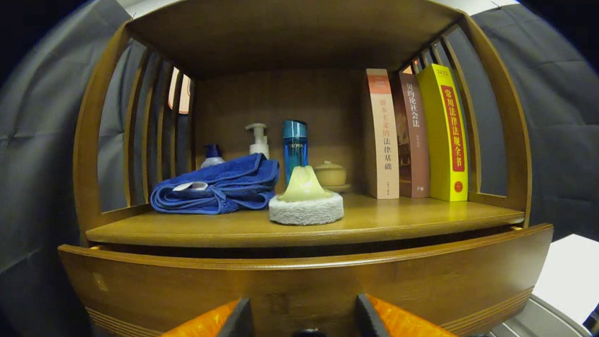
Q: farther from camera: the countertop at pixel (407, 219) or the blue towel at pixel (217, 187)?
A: The blue towel.
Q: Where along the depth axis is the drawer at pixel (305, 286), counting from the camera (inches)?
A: Around 5.1 in.
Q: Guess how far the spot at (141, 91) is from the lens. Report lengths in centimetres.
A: Around 32.8 cm.
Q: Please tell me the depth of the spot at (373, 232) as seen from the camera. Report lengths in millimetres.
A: Around 183 mm.
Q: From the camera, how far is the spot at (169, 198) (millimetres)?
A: Around 307 mm.
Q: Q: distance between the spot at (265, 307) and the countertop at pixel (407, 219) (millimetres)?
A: Around 167 mm.
